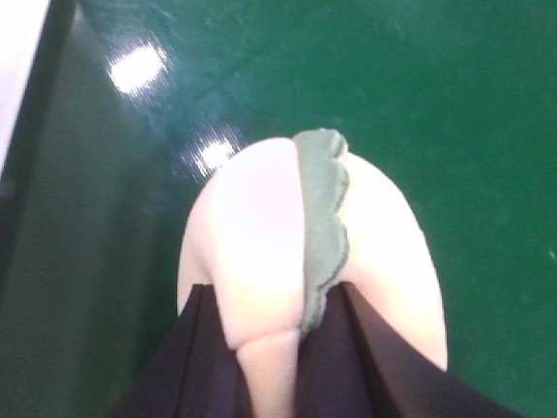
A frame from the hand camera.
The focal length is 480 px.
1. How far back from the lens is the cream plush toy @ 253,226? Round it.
Roughly 4 inches.
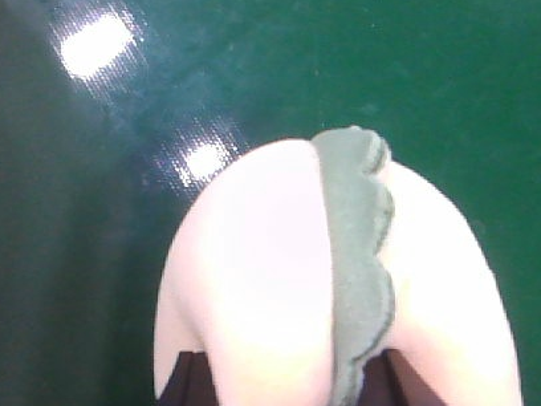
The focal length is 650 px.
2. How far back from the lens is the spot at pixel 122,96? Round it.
Roughly 8 inches.
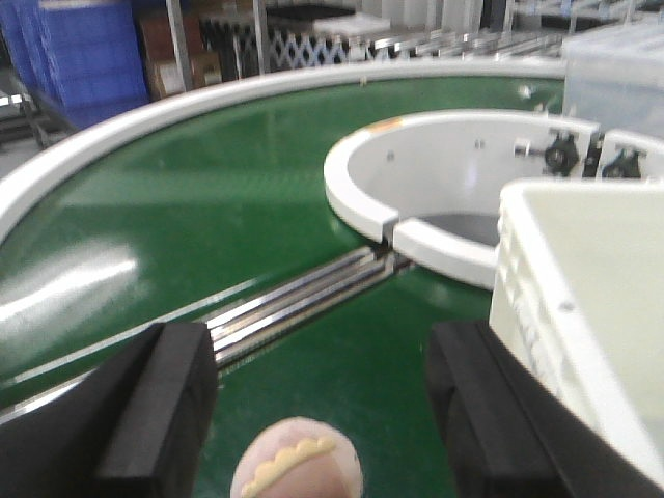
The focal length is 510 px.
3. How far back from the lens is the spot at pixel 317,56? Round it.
Roughly 96 inches.
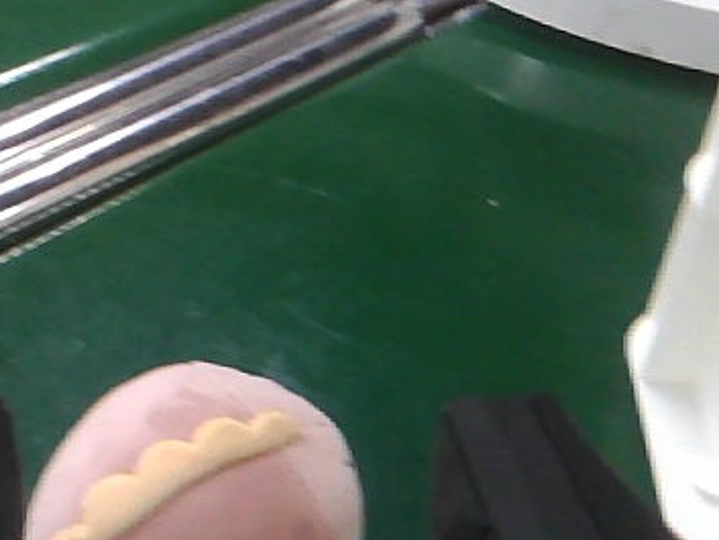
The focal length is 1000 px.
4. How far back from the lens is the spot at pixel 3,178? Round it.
Roughly 17 inches.
